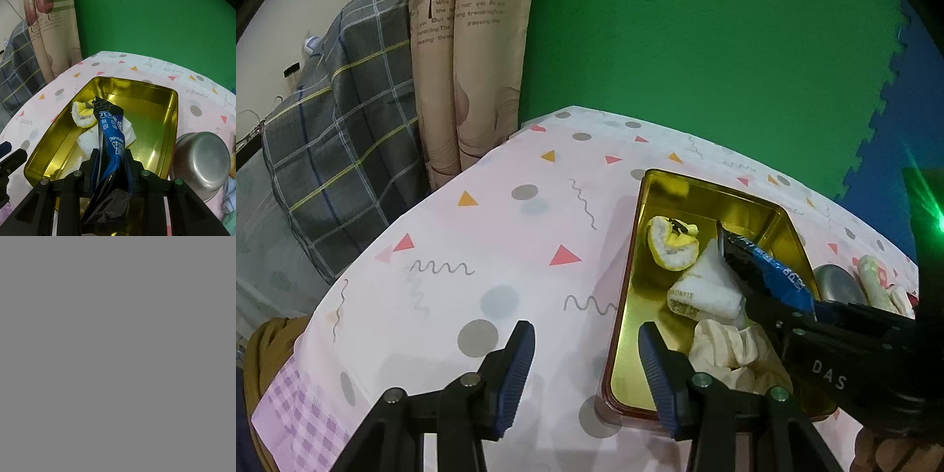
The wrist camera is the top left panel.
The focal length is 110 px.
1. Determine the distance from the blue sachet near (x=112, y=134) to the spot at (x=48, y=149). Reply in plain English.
distance from the blue sachet near (x=112, y=134) to the spot at (x=48, y=149) is roughly 125 millimetres
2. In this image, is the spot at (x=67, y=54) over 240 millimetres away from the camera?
yep
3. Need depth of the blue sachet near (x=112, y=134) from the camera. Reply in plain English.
The blue sachet near (x=112, y=134) sits 108 millimetres from the camera.
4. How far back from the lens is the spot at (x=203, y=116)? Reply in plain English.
The z-distance from the camera to the spot at (x=203, y=116) is 196 millimetres.
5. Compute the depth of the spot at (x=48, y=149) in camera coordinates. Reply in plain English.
The camera is separated from the spot at (x=48, y=149) by 155 millimetres.
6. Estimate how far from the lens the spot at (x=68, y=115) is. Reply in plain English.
The spot at (x=68, y=115) lies at roughly 188 millimetres from the camera.
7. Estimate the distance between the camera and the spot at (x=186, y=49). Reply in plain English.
The image puts the spot at (x=186, y=49) at a depth of 291 millimetres.
